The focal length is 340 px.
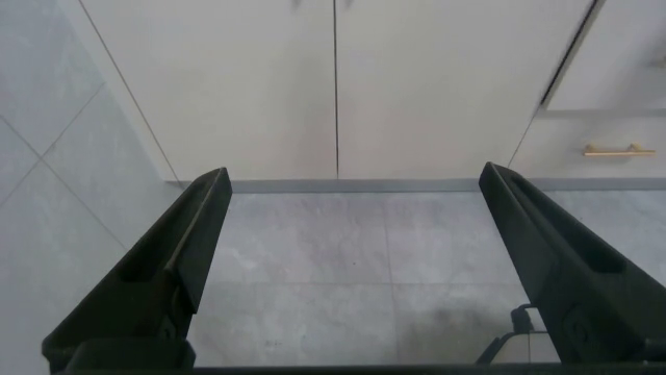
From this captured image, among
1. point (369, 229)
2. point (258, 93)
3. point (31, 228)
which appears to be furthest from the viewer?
point (369, 229)

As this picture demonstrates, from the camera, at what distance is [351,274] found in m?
0.845

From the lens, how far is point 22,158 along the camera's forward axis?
0.484m

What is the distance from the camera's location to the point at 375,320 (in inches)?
30.38

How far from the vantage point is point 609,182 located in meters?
0.954

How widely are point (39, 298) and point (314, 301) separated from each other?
51.2 centimetres

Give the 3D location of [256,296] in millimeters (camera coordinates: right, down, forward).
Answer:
(-184, 256, 813)

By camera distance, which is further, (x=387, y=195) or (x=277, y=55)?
(x=387, y=195)

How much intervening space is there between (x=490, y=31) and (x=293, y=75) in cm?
35.5

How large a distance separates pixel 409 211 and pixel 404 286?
227 millimetres

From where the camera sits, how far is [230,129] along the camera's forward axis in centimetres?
75.1

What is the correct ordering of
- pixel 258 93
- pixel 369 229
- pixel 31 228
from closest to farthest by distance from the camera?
pixel 31 228, pixel 258 93, pixel 369 229

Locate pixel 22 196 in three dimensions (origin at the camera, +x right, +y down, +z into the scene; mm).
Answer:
(-452, 9, 485)

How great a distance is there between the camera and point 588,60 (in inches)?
24.17

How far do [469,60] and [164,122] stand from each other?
63.7 cm

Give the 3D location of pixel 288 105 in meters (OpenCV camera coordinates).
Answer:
(-0.091, -0.174, 0.699)

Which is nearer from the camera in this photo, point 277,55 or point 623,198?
point 277,55

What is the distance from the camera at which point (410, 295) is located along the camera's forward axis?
31.73 inches

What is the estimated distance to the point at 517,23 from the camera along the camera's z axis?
0.563 metres

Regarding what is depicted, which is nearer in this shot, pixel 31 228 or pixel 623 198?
pixel 31 228

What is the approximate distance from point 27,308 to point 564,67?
98.5 centimetres

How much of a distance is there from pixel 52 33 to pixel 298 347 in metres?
0.731

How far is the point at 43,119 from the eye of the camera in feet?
1.702
